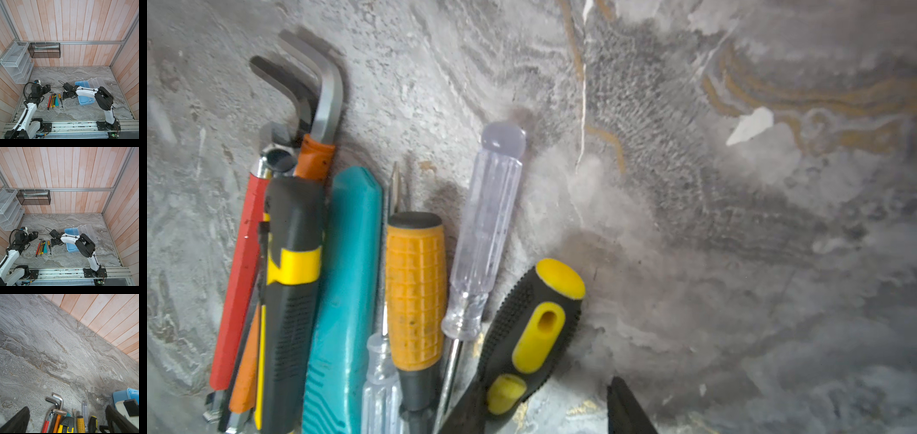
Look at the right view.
Up-down offset from the TCP line to the black-and-yellow screwdriver seen at (536,328), per the wrist camera?

2.5 cm up

